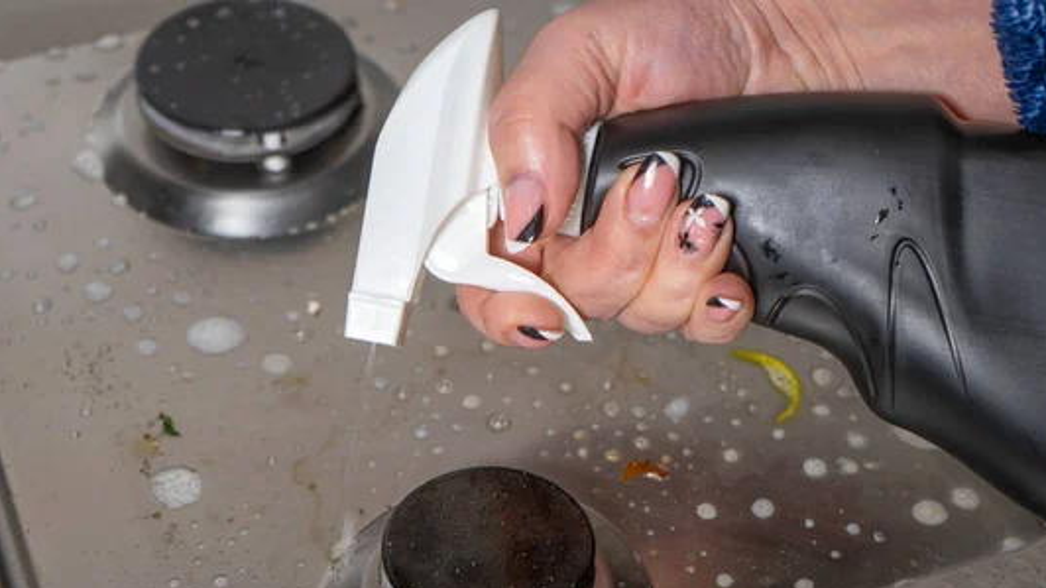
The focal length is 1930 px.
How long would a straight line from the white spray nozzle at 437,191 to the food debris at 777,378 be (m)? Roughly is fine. My estimate is 0.15 meters.
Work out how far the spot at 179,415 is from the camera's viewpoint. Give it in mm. The spot at 179,415 sits about 616 millimeters away.
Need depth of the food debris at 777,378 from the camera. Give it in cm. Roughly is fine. Close to 65 centimeters.
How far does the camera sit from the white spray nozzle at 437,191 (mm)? I'd estimate 550 millimeters.
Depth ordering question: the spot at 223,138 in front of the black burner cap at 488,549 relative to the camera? no
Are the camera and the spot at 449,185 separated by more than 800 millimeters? no
